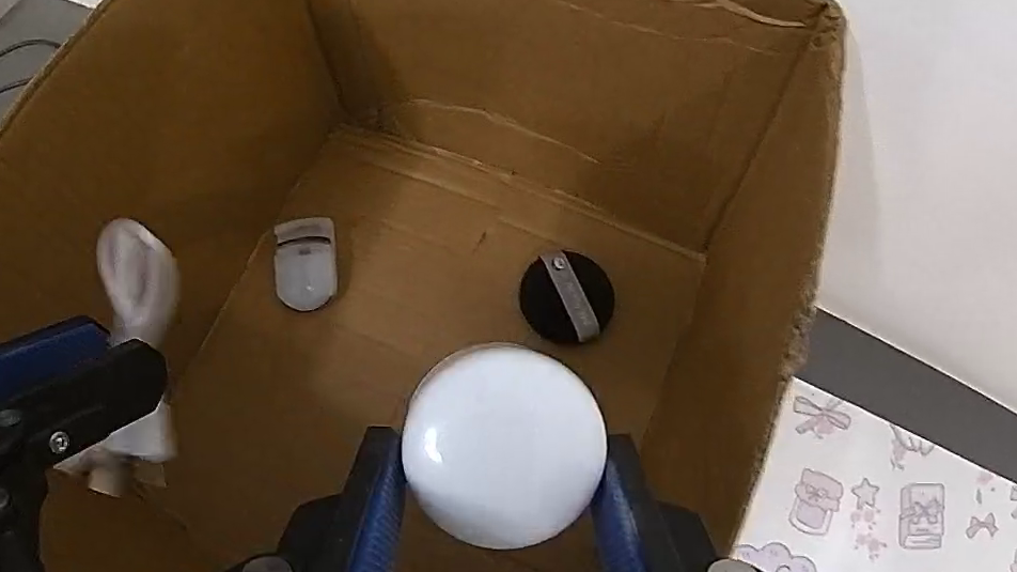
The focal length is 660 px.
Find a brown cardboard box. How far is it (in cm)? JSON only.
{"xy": [486, 80], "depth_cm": 35.6}
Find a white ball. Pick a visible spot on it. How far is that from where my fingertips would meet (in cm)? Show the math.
Where the fingertips would meet: pixel (499, 462), depth ≈ 12.9 cm
White ball: pixel (503, 443), depth ≈ 10.3 cm
Ahead = object depth − fingertip depth = 10.3 − 12.9 = -2.6 cm
Right of the fingertips ≈ 0.0 cm
Down from the fingertips ≈ -1.1 cm
Total distance = √(ahead² + right² + down²) = √((-2.6)² + 0.0² + (-1.1)²) = 2.8 cm
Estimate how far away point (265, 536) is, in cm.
33.1
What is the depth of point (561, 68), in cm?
32.0
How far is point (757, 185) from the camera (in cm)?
27.2
